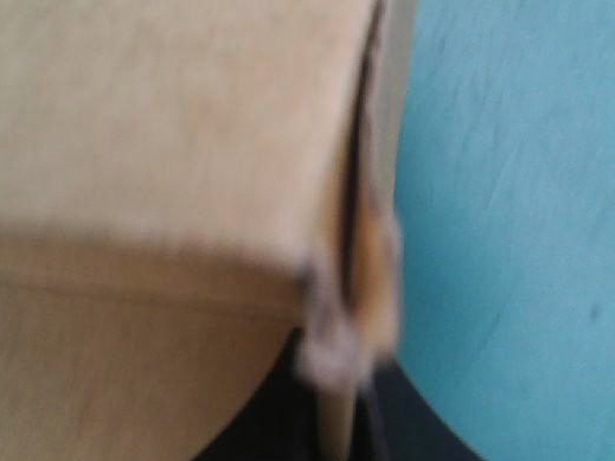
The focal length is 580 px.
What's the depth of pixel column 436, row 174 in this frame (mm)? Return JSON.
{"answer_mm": 219}
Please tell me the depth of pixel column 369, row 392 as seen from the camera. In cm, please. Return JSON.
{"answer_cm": 9.3}
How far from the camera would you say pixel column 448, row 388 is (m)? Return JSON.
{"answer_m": 0.228}
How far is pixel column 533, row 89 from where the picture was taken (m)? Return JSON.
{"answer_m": 0.209}
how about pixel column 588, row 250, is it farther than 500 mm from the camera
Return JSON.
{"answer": false}
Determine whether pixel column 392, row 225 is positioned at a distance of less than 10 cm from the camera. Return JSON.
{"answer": false}
